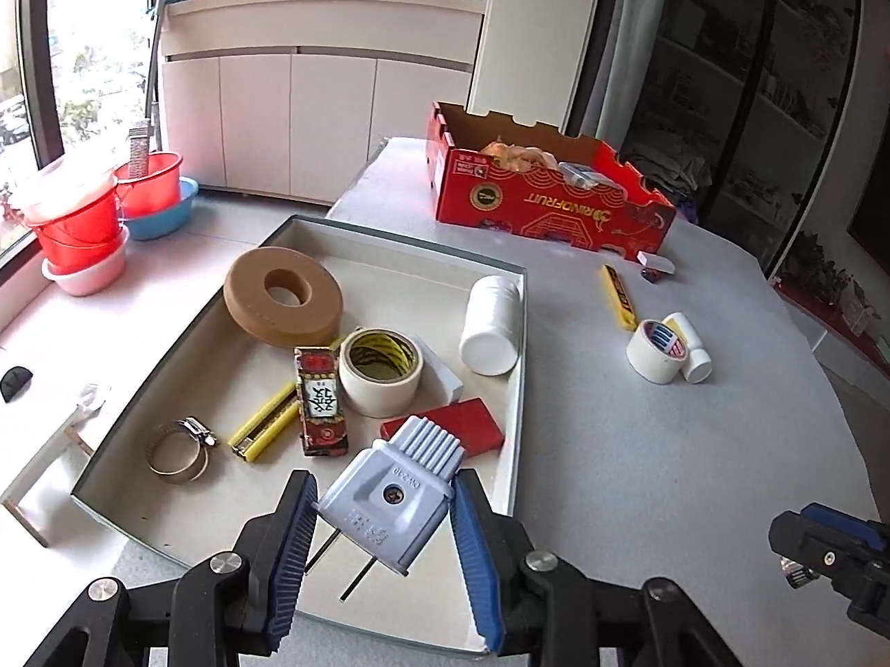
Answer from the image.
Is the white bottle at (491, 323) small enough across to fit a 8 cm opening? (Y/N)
Y
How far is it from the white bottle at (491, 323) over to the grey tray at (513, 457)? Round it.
Approx. 9 cm
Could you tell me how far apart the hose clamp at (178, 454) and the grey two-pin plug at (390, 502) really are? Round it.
Approx. 16 cm
